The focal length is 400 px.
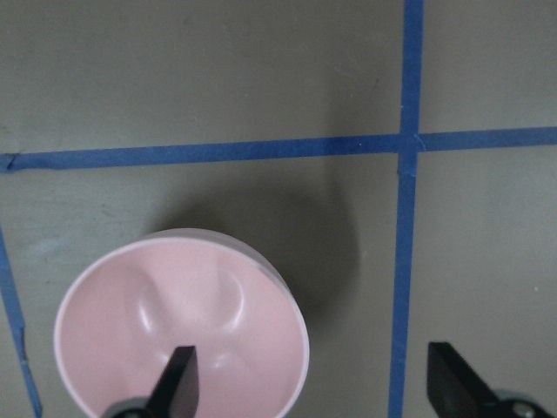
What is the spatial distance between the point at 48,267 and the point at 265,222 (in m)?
0.131

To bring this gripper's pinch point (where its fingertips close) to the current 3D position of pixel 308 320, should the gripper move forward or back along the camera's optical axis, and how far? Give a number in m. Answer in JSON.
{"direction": "forward", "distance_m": 0.090}

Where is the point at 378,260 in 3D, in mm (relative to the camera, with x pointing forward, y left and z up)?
(239, -58, -30)

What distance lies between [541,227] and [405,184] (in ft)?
0.284

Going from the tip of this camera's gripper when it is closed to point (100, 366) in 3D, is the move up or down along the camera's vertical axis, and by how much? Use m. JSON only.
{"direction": "down", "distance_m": 0.024}

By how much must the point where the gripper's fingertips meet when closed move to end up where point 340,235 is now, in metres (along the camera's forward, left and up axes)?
(0.073, -0.023, 0.043)

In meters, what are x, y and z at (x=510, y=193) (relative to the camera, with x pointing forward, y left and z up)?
(0.228, -0.130, 0.009)

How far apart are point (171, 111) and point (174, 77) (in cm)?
1.7

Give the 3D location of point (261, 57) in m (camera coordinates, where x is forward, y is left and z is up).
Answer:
(0.205, 0.009, 0.077)

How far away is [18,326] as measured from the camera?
24.9 centimetres

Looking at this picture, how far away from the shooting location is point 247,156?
8.63 inches

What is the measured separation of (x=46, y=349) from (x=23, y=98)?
15.4 cm

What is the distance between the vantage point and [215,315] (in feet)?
0.800

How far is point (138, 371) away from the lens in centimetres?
22.8

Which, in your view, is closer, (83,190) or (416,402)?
(83,190)

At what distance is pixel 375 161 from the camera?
0.726ft

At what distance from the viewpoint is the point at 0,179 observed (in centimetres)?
22.1

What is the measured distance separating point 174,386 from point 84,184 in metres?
0.145

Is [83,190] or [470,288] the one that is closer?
[83,190]

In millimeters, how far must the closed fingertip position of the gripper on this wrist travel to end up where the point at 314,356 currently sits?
104

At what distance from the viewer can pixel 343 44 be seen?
204 mm

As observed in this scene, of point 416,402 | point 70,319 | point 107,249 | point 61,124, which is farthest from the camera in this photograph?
point 416,402

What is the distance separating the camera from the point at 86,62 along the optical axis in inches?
8.04

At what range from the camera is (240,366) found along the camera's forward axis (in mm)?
238

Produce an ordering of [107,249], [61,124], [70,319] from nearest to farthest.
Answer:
[70,319]
[61,124]
[107,249]

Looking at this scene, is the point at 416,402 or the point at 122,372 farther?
the point at 416,402

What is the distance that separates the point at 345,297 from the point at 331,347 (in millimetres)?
37
